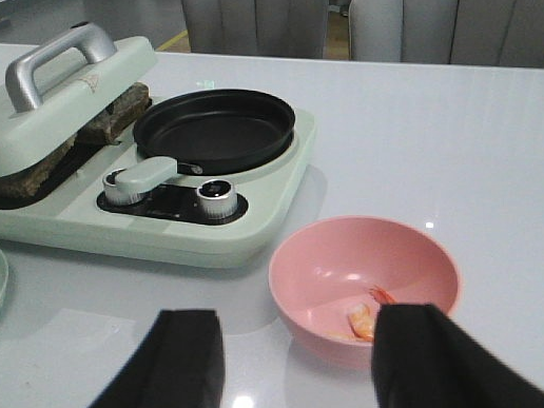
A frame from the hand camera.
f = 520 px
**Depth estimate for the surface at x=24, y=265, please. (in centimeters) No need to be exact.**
It's about 48 centimeters away.

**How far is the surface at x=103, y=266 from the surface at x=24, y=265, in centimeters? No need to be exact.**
7 centimeters

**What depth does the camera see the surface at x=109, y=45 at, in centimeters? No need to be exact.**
53 centimeters, roughly.

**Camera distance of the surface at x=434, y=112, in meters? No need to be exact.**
The camera is 0.71 meters from the surface at x=434, y=112.

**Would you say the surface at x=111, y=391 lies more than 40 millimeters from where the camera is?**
yes

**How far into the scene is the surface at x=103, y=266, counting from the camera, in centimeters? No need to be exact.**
I'd estimate 47 centimeters.

